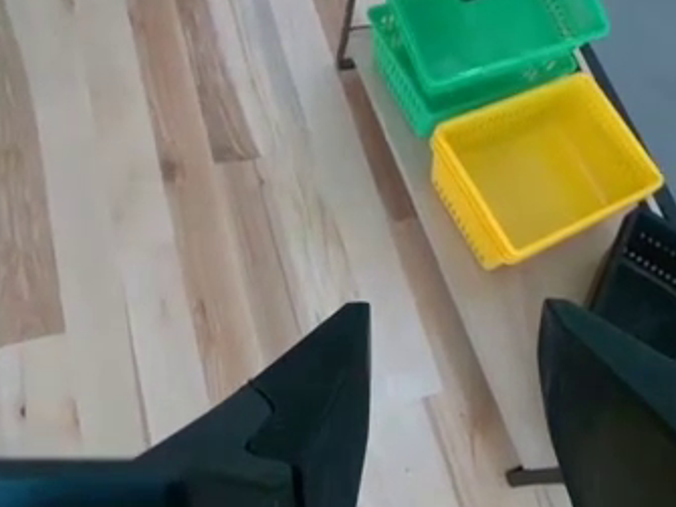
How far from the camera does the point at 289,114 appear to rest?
0.59 metres

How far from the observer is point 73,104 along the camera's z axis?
22.30 inches

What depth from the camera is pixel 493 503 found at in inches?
19.40

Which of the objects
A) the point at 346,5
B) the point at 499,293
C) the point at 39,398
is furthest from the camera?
the point at 346,5

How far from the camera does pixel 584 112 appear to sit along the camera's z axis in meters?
0.53

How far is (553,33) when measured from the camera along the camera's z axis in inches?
20.53

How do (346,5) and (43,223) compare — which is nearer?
(43,223)

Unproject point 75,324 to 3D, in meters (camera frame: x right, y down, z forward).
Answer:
(-0.192, 0.051, 0.499)

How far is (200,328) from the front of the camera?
1.678ft

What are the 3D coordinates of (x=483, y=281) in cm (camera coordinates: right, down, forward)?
(12.4, 2.4, 54.7)

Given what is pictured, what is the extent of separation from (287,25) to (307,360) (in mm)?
600

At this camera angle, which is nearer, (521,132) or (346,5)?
(521,132)

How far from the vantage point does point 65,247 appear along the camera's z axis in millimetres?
520

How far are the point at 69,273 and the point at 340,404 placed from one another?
1.585ft

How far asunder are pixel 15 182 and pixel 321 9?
0.32 m

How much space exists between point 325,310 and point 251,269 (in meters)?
0.07

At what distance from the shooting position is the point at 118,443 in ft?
1.55

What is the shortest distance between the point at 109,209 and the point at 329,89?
22.3 centimetres

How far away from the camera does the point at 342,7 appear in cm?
65.1

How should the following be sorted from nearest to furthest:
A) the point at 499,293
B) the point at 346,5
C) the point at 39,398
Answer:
the point at 39,398, the point at 499,293, the point at 346,5

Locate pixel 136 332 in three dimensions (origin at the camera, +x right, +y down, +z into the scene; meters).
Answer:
(-0.149, 0.058, 0.503)

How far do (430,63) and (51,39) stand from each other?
339mm
